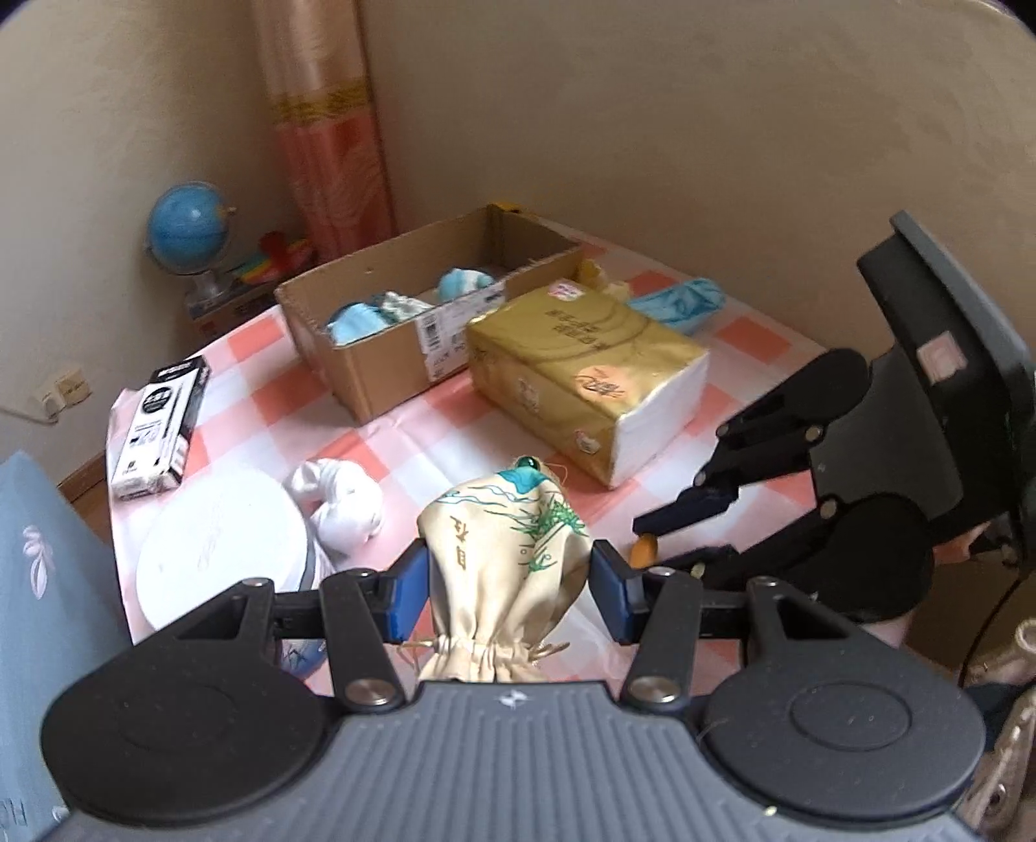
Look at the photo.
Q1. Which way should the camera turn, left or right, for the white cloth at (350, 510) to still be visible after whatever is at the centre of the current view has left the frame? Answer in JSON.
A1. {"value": "left"}

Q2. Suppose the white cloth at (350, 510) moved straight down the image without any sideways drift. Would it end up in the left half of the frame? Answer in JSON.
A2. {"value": "yes"}

